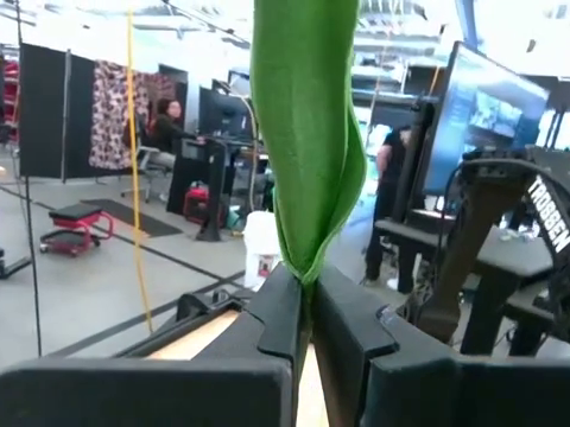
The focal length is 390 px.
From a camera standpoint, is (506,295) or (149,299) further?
(149,299)

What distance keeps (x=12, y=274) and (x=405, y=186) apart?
102.78 inches

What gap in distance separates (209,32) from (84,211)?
3376mm

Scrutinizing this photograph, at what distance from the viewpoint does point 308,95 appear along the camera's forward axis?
0.082 metres

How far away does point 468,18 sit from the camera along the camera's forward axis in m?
3.734

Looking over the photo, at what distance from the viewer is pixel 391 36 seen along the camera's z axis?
15.600 ft

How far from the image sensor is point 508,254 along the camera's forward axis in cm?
109.7

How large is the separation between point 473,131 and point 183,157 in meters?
3.866

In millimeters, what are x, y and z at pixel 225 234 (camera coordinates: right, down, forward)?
(-650, 223, 4128)

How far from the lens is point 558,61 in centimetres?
417.7

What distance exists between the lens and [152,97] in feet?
18.122

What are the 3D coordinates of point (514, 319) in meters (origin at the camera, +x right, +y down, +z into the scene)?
(0.571, 0.265, 0.967)

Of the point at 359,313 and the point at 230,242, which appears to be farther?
the point at 230,242

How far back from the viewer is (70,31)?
4912 mm

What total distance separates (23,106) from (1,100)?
2.139 meters

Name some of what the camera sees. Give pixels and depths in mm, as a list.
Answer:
- folded green leaf (303, 256): 93 mm

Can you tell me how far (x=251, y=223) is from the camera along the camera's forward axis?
257.2 cm

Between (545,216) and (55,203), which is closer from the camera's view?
(545,216)
